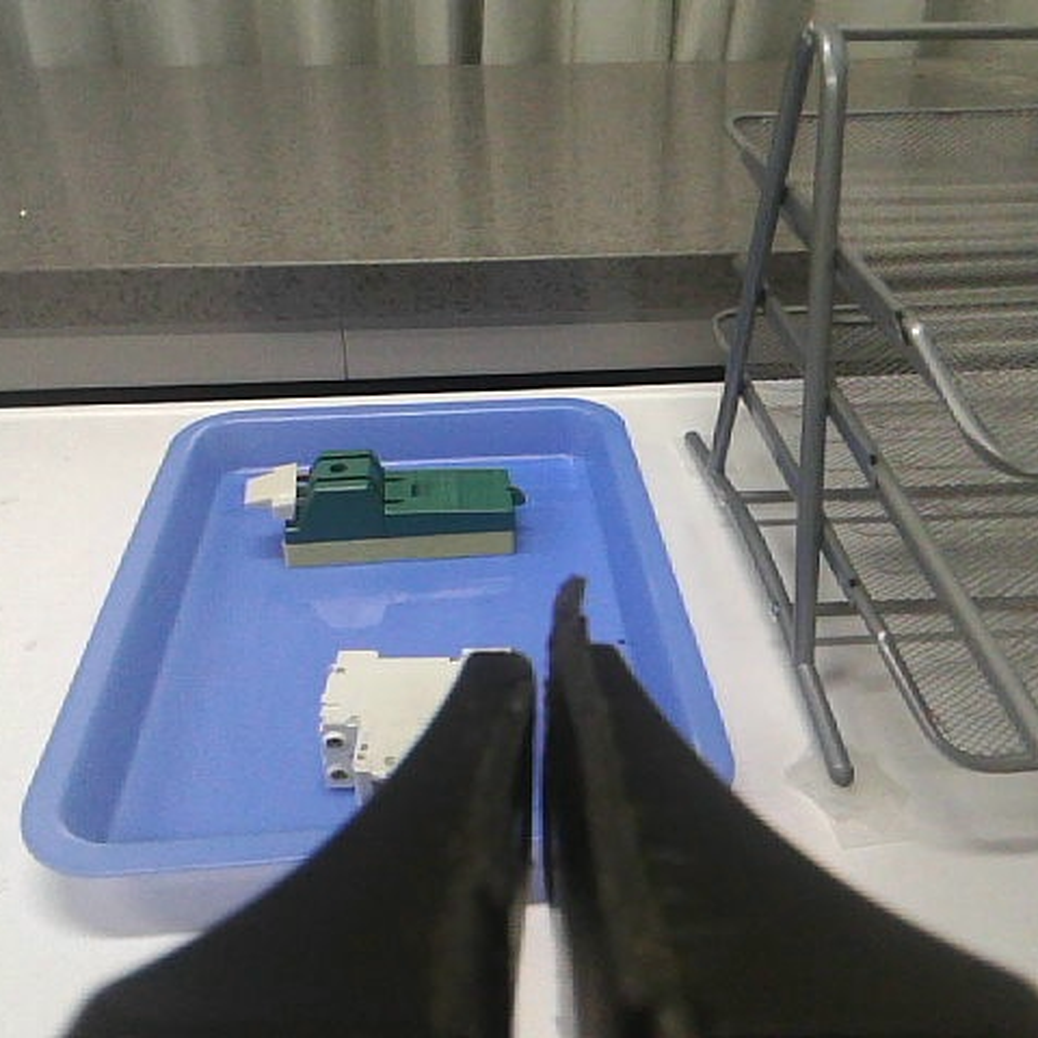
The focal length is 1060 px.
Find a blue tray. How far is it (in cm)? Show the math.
Position in the image: (180, 757)
Opposite edges: (79, 671), (667, 559)
Size in the image = √((667 - 79)² + (671 - 559)²) = 599 px
Actual size ≈ 26.6 cm
Distance = focal length × actual size / size in the image = 1060 × 26.6 / 599 = 47.1 cm
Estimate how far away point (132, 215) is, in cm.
74.4
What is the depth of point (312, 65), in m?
1.175
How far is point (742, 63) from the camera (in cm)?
119.3
